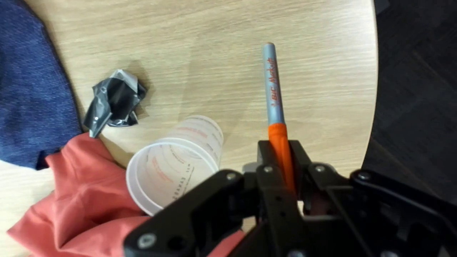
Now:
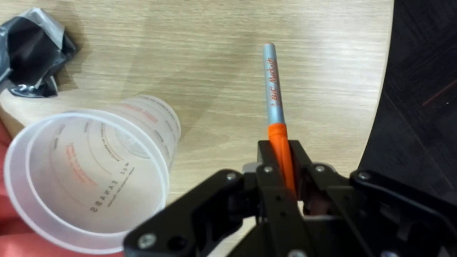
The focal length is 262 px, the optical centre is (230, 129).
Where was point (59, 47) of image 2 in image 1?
[136, 91]
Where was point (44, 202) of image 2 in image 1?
[147, 194]
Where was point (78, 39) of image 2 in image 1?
[145, 83]
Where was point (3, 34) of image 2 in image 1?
[104, 92]
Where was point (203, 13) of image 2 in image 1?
[228, 52]
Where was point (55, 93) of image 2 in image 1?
[136, 122]
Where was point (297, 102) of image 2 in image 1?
[308, 105]
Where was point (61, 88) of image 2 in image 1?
[139, 117]
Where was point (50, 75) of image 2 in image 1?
[132, 111]
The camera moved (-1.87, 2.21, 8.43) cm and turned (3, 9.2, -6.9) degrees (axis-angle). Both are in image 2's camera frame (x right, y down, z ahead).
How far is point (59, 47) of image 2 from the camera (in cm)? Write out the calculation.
In image 1: (136, 91)
Lens distortion: small
With the camera's turn undone = (136, 91) rotated by (-3, -9.2, 6.9) degrees = (91, 88)
Disparity in y = 88 - 47 = 41 px
Pixels from centre = 88 - 129 = -41 px
Depth = (focal length * move down - pixels from centre * move ahead) / disparity = (262 * 2.21 - (-41) * 8.43) / 41 = (579.02 - (-345.63)) / 41 = 924.65 / 41 = 22.6 cm
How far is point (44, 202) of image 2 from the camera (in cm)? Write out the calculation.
In image 1: (147, 194)
Lens distortion: small
With the camera's turn undone = (147, 194) rotated by (-3, -9.2, 6.9) degrees = (87, 200)
Disparity in x = 87 - 44 = 43 px
Pixels from centre = 87 - 230 = -143 px
Depth = (focal length * move right - pixels from centre * move ahead) / disparity = (262 * (-1.87) - (-143) * 8.43) / 43 = (-489.94 - (-1205.49)) / 43 = 715.55 / 43 = 16.6 cm
